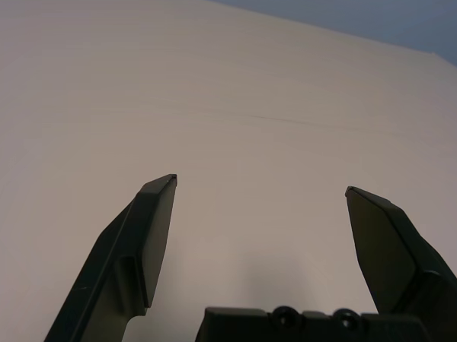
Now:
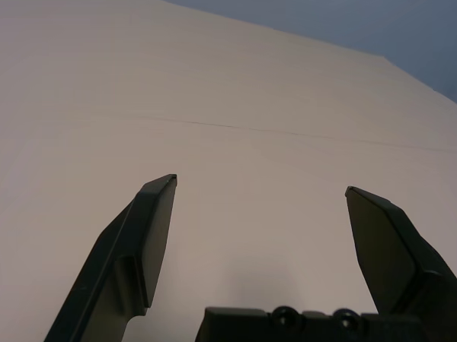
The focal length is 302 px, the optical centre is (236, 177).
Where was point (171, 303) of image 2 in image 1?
[262, 275]
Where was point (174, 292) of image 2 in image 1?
[264, 266]
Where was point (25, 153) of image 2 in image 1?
[121, 140]
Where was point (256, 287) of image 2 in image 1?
[334, 266]
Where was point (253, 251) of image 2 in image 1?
[328, 234]
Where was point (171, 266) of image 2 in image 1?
[258, 243]
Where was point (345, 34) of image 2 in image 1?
[392, 31]
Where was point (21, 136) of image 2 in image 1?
[115, 125]
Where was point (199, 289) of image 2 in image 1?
[284, 265]
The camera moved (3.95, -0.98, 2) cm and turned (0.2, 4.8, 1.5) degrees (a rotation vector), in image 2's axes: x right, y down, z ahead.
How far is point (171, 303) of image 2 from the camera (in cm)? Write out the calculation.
Match in image 1: (262, 275)
Lens distortion: small
Without the rotation = (262, 275) rotated by (-0.2, -4.8, -1.5) degrees = (239, 275)
Shift in x = 239 - 171 = 68 px
Pixels from centre = 239 - 236 = 3 px
Depth = (focal length · move right - pixels from centre · move ahead) / shift = (302 · 3.95 - 3 · 2) / 68 = (1192.9 - 6) / 68 = 1186.9 / 68 = 17.5 cm
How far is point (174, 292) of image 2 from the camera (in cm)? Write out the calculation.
Match in image 1: (264, 266)
Lens distortion: small
Without the rotation = (264, 266) rotated by (-0.2, -4.8, -1.5) degrees = (241, 266)
Shift in x = 241 - 174 = 67 px
Pixels from centre = 241 - 236 = 5 px
Depth = (focal length · move right - pixels from centre · move ahead) / shift = (302 · 3.95 - 5 · 2) / 67 = (1192.9 - 10) / 67 = 1182.9 / 67 = 17.7 cm
